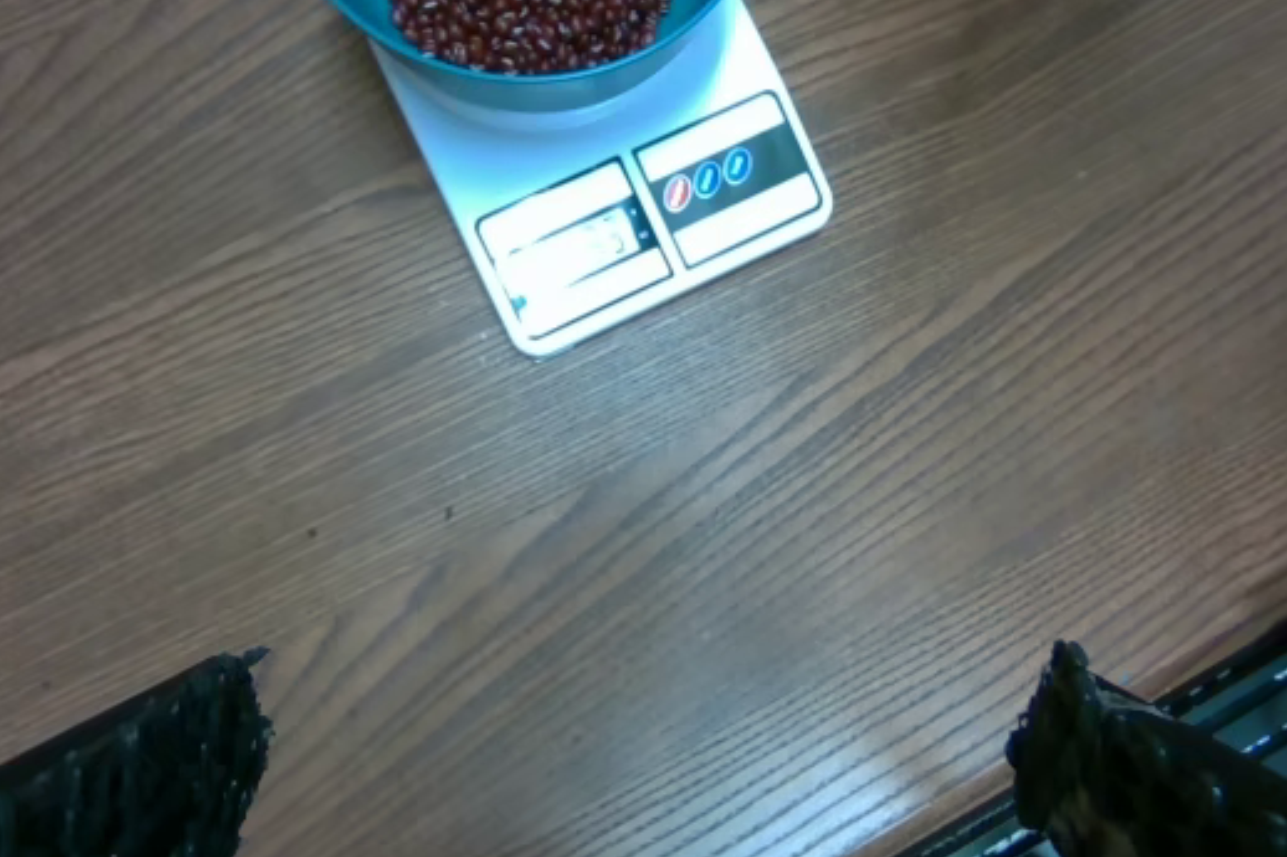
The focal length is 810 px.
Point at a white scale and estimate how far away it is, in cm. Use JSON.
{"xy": [619, 197], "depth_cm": 34.0}
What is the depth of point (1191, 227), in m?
0.376
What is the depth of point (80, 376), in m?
0.339
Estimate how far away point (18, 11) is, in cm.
34.7
